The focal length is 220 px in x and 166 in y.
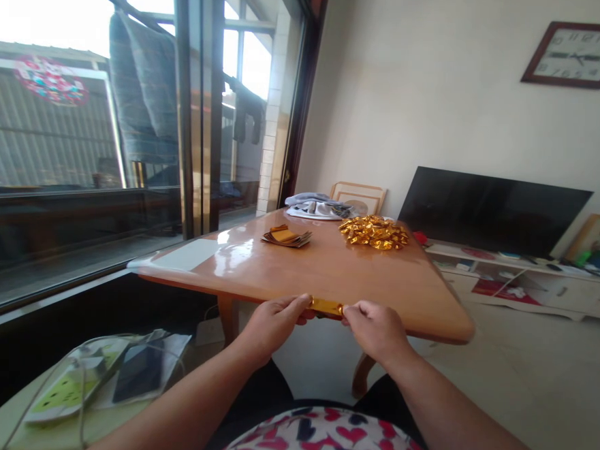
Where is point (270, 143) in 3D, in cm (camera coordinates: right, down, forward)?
(-22.5, -88.2, 183.8)

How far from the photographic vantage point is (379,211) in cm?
190.0

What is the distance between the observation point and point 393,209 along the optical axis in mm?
1815

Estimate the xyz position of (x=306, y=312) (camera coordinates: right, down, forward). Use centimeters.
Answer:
(1.3, 19.7, 37.3)

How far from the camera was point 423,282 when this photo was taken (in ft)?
1.83

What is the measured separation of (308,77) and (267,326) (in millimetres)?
1946

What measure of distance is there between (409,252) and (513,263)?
1398 millimetres

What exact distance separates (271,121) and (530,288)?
2785 millimetres

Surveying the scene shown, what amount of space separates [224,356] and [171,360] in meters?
0.53

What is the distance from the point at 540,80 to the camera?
1183 mm

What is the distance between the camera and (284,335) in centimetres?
30.3

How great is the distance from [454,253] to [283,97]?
2.03m

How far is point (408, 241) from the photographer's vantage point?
0.93 m

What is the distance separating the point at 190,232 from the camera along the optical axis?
120.0 centimetres

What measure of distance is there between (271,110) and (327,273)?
1.73 m

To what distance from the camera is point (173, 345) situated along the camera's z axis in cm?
69.0

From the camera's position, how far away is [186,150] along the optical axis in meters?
1.01

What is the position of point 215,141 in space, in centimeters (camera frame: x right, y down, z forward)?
(-33.5, -45.6, 96.6)
